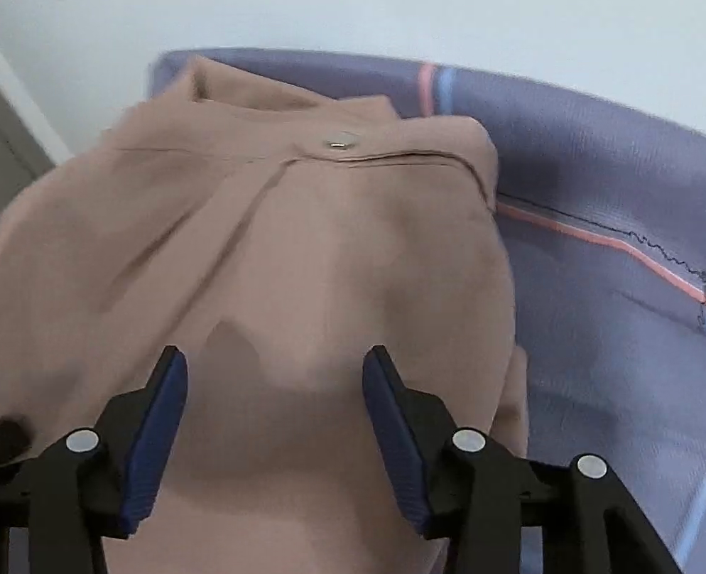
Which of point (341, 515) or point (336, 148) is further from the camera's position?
point (336, 148)

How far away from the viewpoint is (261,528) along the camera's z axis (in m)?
0.103

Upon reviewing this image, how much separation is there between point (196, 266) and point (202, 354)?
0.035m

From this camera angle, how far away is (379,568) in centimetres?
9.6

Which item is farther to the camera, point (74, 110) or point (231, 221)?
point (74, 110)

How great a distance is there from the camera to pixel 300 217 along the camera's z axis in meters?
0.156

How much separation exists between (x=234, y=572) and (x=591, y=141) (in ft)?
0.660

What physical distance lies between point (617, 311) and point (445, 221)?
0.254 ft

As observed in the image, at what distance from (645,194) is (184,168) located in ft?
0.714

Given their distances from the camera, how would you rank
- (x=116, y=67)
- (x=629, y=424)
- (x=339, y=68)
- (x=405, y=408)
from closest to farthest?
(x=405, y=408) < (x=629, y=424) < (x=339, y=68) < (x=116, y=67)

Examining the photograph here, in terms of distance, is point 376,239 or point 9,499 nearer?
point 9,499

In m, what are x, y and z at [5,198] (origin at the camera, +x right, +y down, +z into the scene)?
(-1.000, -0.246, 0.968)

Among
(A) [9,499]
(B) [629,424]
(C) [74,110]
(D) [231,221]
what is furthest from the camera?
(C) [74,110]

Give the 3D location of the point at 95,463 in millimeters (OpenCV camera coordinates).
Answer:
(-46, 34, 67)

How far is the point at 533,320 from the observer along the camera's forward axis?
0.515 feet

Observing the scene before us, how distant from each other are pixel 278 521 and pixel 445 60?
0.210 m

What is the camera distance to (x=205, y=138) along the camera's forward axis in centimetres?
21.5

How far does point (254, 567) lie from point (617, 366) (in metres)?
0.132

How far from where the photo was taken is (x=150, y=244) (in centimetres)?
16.5

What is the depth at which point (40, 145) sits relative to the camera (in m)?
1.004

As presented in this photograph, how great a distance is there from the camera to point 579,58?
154mm

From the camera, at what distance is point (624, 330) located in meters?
0.141

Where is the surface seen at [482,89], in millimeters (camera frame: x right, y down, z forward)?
(64, -89, 185)
